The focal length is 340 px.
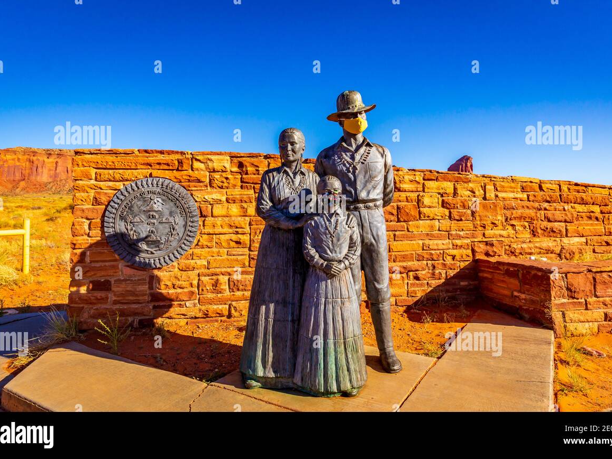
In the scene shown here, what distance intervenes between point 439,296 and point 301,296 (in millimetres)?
3605

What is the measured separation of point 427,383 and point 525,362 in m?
1.18

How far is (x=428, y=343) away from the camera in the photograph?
4.00 m

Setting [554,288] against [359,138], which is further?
[554,288]

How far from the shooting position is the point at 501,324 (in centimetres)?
433

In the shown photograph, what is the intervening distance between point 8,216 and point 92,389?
2117 centimetres

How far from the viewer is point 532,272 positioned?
441cm

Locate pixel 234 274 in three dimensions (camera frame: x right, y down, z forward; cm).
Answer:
(-100, 64, 484)

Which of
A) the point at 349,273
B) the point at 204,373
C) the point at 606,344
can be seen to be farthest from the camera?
the point at 606,344

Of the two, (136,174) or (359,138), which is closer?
(359,138)

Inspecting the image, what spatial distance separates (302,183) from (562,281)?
12.2ft

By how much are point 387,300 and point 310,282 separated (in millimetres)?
835

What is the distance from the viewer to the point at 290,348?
257 centimetres

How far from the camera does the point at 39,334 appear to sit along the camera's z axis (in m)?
4.30

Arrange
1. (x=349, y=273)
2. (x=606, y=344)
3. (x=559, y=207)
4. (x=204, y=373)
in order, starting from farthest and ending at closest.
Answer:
1. (x=559, y=207)
2. (x=606, y=344)
3. (x=204, y=373)
4. (x=349, y=273)

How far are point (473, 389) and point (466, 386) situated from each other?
6cm

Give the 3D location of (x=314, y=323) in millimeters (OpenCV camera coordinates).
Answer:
(65, 669, 2411)

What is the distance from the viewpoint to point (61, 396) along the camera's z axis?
2.61 meters

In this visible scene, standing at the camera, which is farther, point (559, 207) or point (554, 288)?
point (559, 207)

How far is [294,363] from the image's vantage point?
257cm

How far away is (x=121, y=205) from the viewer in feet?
14.3

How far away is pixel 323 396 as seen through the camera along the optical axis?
8.03ft
